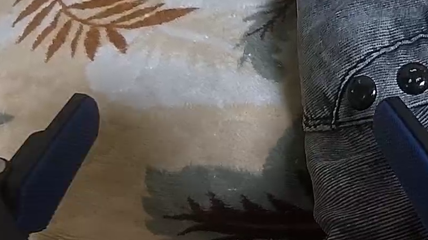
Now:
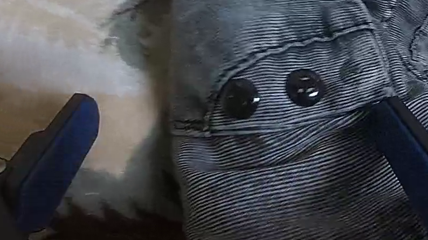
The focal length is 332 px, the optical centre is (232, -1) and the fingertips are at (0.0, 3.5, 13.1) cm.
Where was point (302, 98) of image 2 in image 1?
[412, 87]
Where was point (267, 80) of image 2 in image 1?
[381, 75]
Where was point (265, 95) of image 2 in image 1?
[381, 88]
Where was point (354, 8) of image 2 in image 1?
out of view
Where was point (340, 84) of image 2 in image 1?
out of view
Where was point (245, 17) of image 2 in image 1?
[360, 24]
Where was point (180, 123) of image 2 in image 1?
[311, 121]
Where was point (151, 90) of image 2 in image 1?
[286, 96]
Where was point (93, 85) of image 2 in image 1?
[234, 97]
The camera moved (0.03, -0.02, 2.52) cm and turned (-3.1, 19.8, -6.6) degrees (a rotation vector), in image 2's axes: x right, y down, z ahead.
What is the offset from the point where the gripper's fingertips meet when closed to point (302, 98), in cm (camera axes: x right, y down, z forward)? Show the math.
Same point in image 1: (412, 87)
Lens distortion: too large to triangulate
Estimated depth ≈ 11.2 cm
Right of the camera ≈ 2.5 cm
Down from the camera ≈ 3.5 cm
From the fingertips = (right, down, depth) − fingertips = (2.5, 3.5, 11.2) − (0.0, 3.5, 13.1) = (2.5, 0.0, -1.9) cm
Between the fingers? maybe
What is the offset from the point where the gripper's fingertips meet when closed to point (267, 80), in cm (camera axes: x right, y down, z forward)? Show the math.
Same point in image 1: (381, 75)
Lens distortion: too large to triangulate
Estimated depth ≈ 11.5 cm
Right of the camera = (x − centre x) × depth ÷ focal length = (267 − 232) × 11.5 ÷ 332 = 1.2 cm
Down from the camera = (y − centre y) × depth ÷ focal length = (80 − (-1)) × 11.5 ÷ 332 = 2.8 cm
From the fingertips = (right, down, depth) − fingertips = (1.2, 2.8, 11.5) − (0.0, 3.5, 13.1) = (1.2, -0.7, -1.6) cm
Between the fingers? yes
